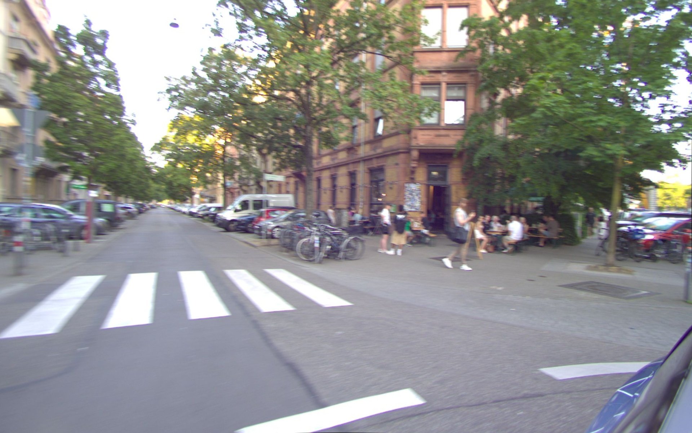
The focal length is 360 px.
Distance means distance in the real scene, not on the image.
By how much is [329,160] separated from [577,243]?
16148mm

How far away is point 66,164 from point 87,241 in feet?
39.2

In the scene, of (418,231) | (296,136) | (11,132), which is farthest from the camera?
(11,132)

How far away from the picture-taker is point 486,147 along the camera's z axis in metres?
13.6

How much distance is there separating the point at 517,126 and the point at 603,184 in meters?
4.20

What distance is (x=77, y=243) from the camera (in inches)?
539

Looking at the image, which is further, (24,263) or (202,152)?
(202,152)

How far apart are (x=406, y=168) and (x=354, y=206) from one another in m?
4.93

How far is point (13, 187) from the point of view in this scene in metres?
25.1

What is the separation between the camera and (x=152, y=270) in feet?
26.7

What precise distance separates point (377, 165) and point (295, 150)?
4.90 metres

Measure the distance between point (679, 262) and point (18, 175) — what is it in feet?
120

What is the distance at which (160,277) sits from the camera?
24.3ft

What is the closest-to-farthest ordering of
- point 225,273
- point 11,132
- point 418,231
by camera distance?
point 225,273
point 418,231
point 11,132

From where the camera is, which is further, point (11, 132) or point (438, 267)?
point (11, 132)

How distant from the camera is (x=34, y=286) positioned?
20.6 feet

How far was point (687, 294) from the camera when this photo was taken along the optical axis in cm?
675

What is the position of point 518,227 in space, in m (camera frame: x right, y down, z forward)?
(6.15, 0.51, 12.46)

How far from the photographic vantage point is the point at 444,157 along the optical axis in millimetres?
18225

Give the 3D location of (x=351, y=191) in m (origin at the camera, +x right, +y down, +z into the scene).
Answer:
(0.69, -1.35, 23.70)

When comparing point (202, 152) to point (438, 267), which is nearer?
point (438, 267)

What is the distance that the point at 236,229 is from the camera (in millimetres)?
23469

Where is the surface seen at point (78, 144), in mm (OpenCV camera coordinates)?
(-15155, -3741, 20643)
